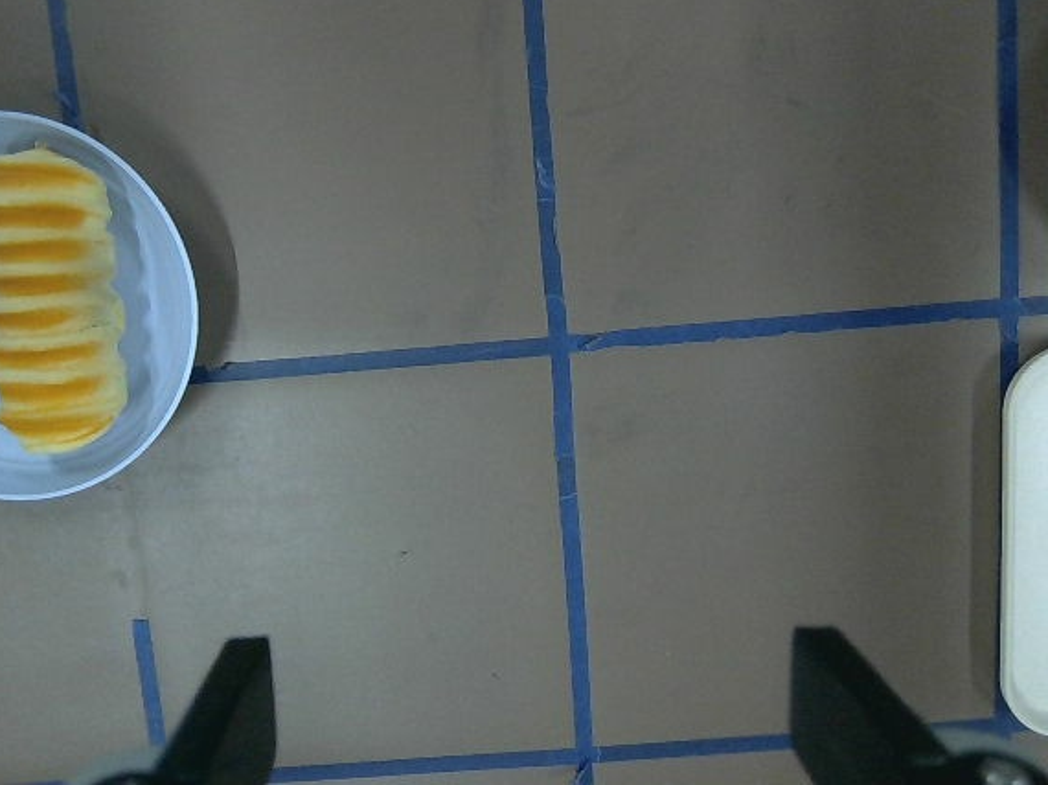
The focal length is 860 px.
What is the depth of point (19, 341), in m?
0.416
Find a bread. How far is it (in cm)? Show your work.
Pixel: (52, 306)
Edges: (38, 147), (64, 451)
Apparent span = sqrt((64 - 38)^2 + (451 - 147)^2) = 305 px
Real span ≈ 15.1 cm
Depth = focal length * real span / apparent span = 860 * 15.1 / 305 = 42.6 cm
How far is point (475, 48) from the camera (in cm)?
43.5
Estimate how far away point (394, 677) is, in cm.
48.5
